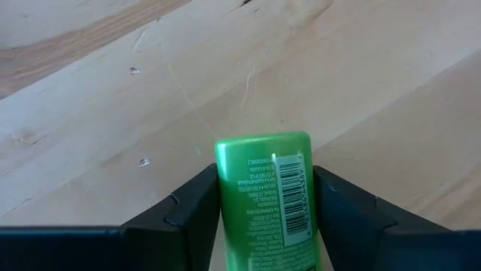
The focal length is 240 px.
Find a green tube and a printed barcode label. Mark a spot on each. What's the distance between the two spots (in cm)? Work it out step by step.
Green tube: at (264, 161), depth ≈ 7.7 cm
Printed barcode label: at (289, 164), depth ≈ 7.8 cm
Offset in the image plane ≈ 0.8 cm
Depth offset = 7.8 − 7.7 = 0.1 cm
Distance = √(offset in the image plane² + depth offset²) = √(0.8² + 0.1²) = 0.8 cm
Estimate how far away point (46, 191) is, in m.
0.090
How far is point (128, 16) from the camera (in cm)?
9.4
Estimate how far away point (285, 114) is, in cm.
10.1
